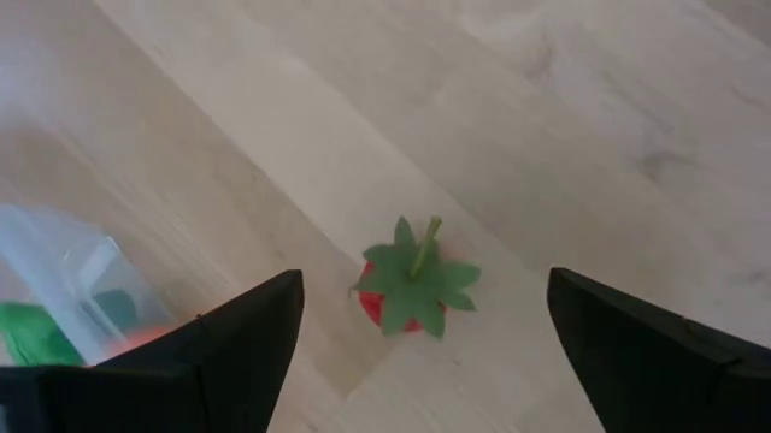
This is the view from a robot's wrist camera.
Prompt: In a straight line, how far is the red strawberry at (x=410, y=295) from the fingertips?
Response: I estimate 1.1 in.

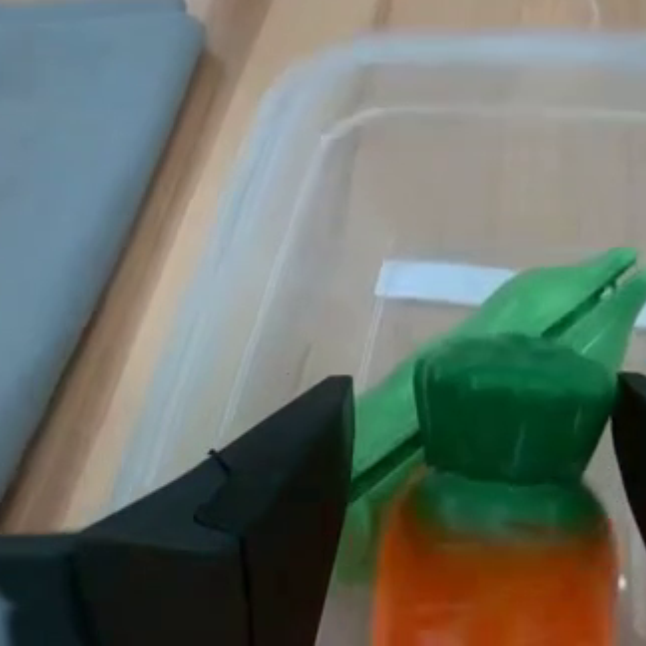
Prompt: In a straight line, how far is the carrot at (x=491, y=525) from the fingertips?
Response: I estimate 0.8 in.

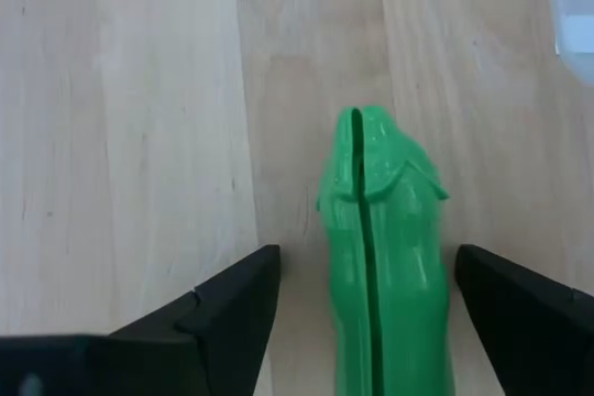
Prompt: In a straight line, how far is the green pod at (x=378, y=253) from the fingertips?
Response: I estimate 1.1 in.

